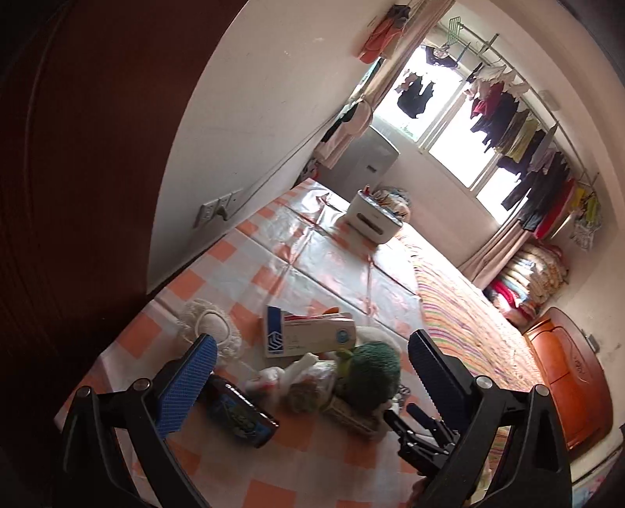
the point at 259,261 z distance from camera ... 447 millimetres.
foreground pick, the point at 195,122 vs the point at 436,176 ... The point at 195,122.
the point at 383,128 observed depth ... 2275 millimetres.
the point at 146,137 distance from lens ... 125 millimetres.
